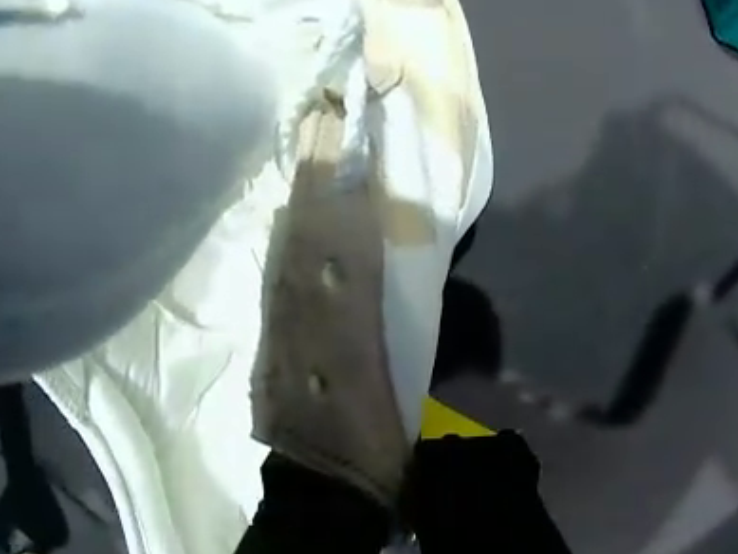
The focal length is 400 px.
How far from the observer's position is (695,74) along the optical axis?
0.193 meters

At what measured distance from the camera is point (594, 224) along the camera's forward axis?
20.4cm

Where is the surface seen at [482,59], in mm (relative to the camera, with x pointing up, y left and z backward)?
(135, -69, -217)

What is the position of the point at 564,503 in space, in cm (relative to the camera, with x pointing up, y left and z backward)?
(-14.4, -11.7, -20.0)

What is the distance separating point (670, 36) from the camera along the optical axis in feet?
0.642

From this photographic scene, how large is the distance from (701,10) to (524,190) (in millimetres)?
253

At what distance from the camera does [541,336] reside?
207 millimetres

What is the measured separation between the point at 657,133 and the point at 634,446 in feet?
0.663

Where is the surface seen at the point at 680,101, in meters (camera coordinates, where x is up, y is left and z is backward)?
(0.119, -0.213, -0.196)

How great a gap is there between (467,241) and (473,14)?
0.508 feet

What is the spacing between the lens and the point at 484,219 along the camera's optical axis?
0.214m

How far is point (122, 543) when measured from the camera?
0.799 ft

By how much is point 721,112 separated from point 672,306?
0.155 metres

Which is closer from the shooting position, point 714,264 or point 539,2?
point 714,264

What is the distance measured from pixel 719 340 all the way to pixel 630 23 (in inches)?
9.18

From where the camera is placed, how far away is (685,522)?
18.3 centimetres

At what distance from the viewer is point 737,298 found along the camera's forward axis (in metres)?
0.186

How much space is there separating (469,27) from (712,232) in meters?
0.212

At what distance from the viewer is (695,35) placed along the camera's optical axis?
19.2cm
